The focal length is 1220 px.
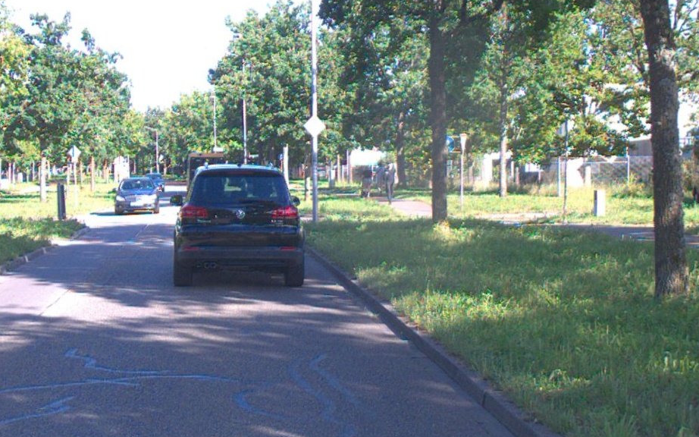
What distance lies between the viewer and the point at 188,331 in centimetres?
1221

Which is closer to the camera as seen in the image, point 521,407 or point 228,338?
point 521,407

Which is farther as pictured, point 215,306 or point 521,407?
point 215,306

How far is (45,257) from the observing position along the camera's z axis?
24.0 meters

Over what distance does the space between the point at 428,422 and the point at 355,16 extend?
1493 cm

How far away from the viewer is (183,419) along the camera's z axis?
7871mm

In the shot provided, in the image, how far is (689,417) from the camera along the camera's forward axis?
22.5ft

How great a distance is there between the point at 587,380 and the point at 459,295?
16.9 feet

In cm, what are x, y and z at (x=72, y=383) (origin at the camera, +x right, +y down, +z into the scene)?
(-206, 117, 904)

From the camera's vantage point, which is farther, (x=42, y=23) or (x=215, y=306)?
(x=42, y=23)

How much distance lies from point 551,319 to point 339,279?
25.5 feet

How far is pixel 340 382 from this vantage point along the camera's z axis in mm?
9315

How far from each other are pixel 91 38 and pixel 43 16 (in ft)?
9.56

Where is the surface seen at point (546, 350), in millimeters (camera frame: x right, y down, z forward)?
(1413, 904, 8995)

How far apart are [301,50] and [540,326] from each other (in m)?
55.0

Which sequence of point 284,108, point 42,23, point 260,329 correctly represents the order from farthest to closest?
point 42,23
point 284,108
point 260,329

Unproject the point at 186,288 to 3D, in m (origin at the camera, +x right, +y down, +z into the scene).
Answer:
(-2.23, 0.91, 16.70)

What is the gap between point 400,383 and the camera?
9.30 meters

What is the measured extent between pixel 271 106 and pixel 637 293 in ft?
139

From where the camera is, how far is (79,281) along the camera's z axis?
18093 millimetres

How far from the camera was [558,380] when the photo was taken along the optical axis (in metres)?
8.22

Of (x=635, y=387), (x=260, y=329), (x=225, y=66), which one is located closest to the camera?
(x=635, y=387)

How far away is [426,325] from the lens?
1171 centimetres
